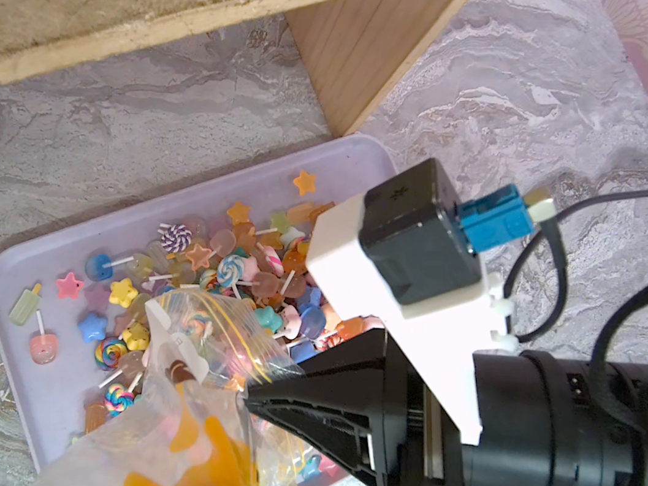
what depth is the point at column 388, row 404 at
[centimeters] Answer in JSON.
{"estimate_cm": 17.0}
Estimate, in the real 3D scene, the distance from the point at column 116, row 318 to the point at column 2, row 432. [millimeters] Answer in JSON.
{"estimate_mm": 120}
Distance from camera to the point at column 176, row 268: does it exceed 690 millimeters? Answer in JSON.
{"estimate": false}
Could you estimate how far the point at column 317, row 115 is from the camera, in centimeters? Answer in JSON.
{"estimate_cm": 43.4}
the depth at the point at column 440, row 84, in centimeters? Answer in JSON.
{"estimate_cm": 49.3}
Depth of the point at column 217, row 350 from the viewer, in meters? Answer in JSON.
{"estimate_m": 0.197}
